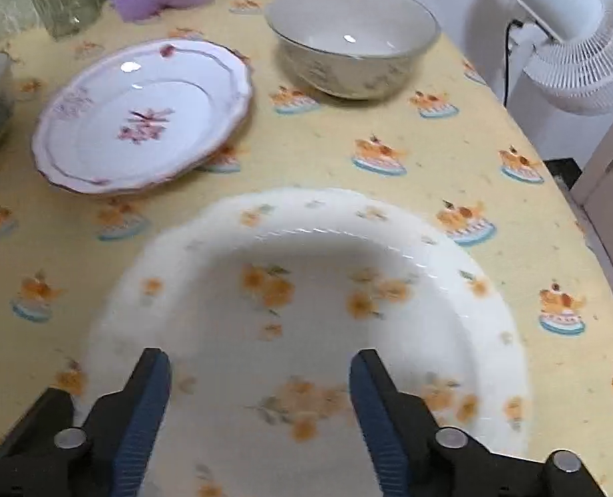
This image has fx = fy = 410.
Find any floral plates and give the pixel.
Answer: <315, 303>
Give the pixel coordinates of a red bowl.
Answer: can't see any red bowl
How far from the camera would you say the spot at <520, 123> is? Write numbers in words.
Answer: ninety-five centimetres
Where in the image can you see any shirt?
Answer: not in frame
